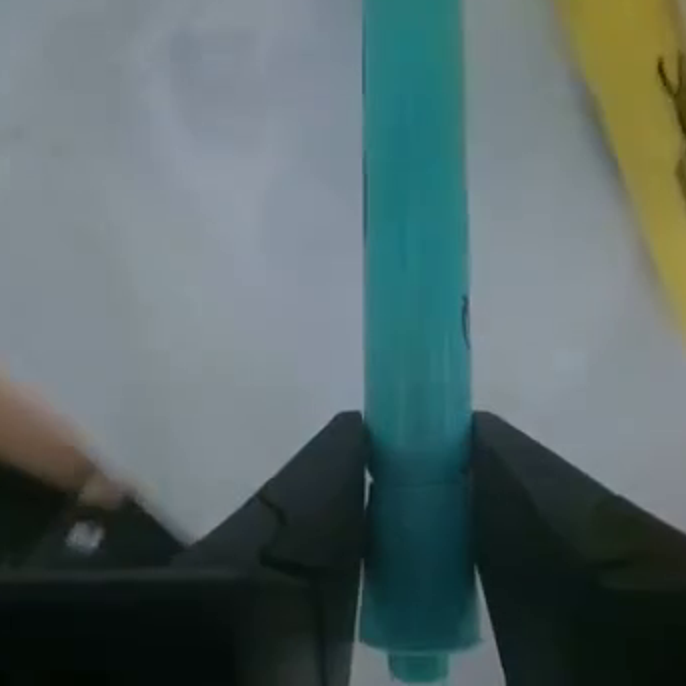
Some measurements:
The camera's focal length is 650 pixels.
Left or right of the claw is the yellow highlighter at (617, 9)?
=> Confirmed: right.
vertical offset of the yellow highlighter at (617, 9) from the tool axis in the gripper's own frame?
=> The gripper should go 7.1 cm up.
